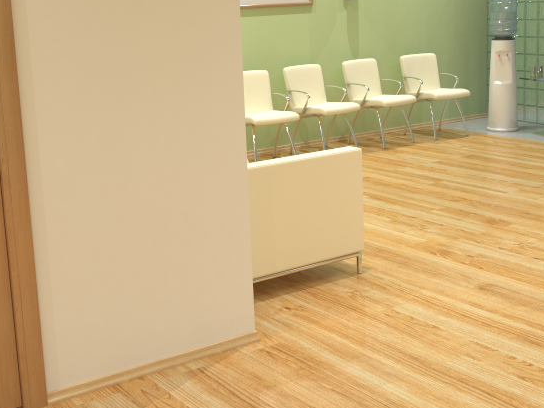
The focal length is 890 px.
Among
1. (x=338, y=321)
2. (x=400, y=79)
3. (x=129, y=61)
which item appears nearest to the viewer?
(x=129, y=61)

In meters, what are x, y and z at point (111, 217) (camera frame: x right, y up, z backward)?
(-0.67, -0.06, -3.73)

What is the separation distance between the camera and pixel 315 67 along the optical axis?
359 inches

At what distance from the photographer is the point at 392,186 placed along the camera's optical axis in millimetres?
7384

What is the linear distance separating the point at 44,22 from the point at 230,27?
2.80 feet

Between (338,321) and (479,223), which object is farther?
(479,223)

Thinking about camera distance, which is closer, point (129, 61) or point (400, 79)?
point (129, 61)

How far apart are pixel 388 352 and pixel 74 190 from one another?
159 centimetres

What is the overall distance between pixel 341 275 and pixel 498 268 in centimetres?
91

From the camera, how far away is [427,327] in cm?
435

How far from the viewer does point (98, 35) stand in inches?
140

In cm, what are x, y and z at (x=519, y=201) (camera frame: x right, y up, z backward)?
(187, 2, -671)

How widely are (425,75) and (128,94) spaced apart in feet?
22.0

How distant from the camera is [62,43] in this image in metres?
3.48

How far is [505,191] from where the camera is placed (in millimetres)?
7040

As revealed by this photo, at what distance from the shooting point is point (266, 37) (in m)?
8.90

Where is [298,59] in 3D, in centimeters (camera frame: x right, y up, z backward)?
(28, 151, -916)

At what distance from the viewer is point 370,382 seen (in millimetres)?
3785

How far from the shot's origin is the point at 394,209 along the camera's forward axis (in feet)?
21.7

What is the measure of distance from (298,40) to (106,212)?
5757mm

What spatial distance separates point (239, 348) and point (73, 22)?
5.54ft

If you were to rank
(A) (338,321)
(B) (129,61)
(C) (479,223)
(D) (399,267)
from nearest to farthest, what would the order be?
(B) (129,61), (A) (338,321), (D) (399,267), (C) (479,223)

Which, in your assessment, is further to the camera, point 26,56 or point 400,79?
point 400,79
